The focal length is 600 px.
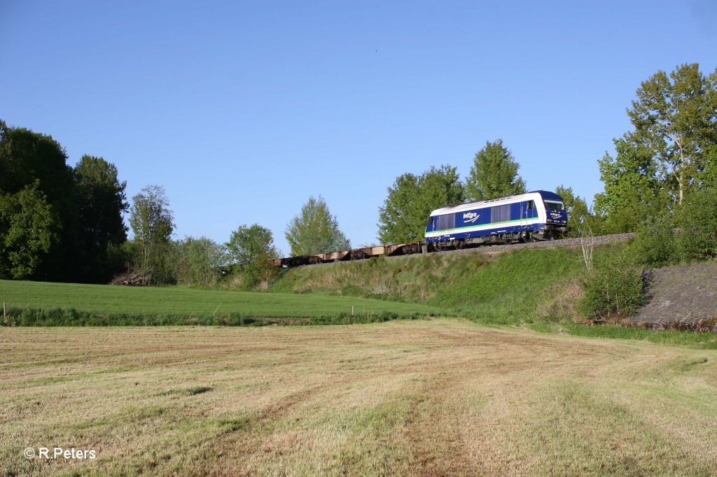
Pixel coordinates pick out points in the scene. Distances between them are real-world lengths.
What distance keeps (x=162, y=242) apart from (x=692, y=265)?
214 ft

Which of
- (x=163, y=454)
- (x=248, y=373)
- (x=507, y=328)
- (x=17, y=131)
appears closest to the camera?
(x=163, y=454)

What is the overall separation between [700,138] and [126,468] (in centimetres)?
5103

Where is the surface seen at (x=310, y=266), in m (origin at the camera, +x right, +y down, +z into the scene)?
(-5.00, 2.88, 62.91)

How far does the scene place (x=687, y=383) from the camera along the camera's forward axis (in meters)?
14.2

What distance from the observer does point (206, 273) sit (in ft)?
217

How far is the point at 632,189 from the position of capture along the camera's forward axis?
180 feet

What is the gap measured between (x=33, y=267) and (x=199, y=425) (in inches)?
2163

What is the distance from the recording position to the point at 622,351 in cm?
2059

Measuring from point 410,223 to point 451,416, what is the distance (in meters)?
65.4

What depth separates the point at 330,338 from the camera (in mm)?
24203

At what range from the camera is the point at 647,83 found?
1873 inches

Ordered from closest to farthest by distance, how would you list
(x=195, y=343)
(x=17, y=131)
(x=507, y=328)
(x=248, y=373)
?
1. (x=248, y=373)
2. (x=195, y=343)
3. (x=507, y=328)
4. (x=17, y=131)

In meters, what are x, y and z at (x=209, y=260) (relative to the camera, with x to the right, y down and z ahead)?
(-16.31, 2.41, 65.88)

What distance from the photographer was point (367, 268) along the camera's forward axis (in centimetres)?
5591

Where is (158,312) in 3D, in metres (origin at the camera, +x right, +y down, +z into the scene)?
(-9.56, 3.53, 28.89)

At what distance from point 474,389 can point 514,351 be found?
8.65m

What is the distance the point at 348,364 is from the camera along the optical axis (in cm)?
1617

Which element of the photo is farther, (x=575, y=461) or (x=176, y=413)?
(x=176, y=413)

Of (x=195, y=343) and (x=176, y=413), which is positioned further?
(x=195, y=343)

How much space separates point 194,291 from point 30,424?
35.1 meters

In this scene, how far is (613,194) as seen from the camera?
61.0 m

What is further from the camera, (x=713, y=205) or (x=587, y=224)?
(x=587, y=224)
